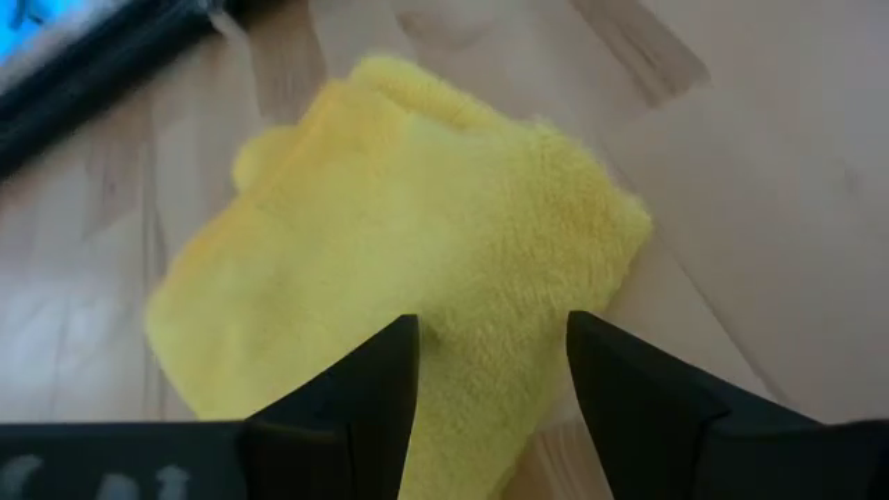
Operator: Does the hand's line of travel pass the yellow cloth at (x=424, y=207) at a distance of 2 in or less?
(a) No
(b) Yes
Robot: (b)
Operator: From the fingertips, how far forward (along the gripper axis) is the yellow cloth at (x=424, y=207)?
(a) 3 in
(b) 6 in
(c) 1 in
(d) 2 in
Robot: (d)
